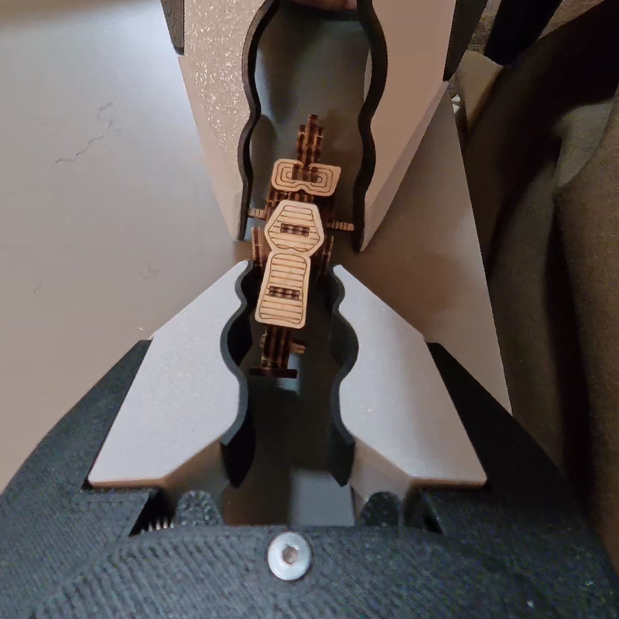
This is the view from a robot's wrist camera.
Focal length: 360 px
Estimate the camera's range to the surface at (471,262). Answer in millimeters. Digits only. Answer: 161
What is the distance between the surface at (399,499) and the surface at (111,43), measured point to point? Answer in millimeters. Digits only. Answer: 222
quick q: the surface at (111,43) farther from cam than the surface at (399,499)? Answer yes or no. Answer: yes
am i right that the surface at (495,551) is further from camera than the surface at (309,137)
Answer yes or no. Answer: no
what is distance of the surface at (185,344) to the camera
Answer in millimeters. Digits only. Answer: 94
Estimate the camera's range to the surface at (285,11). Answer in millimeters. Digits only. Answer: 181
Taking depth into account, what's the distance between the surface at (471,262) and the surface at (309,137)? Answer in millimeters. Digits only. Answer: 87
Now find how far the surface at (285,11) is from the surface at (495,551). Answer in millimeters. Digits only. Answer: 227
